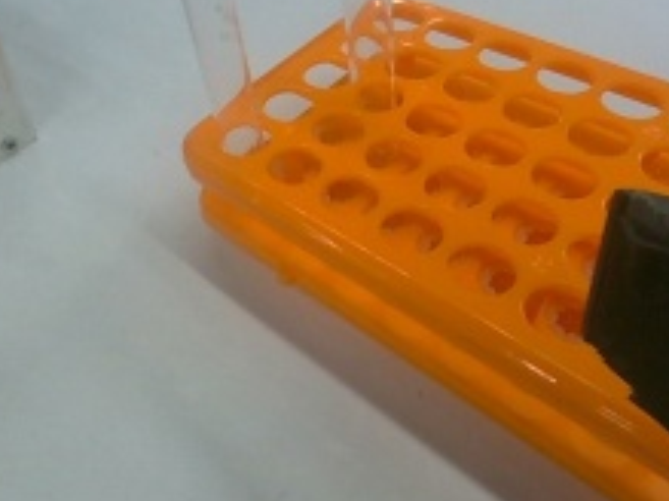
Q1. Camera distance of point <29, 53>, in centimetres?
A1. 34.4 cm.

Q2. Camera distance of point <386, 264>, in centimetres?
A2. 19.2 cm.

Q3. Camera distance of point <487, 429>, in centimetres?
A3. 21.3 cm.

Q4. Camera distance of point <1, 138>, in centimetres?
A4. 28.0 cm.

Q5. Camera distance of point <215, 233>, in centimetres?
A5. 26.1 cm.

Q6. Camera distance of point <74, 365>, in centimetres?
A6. 22.2 cm.

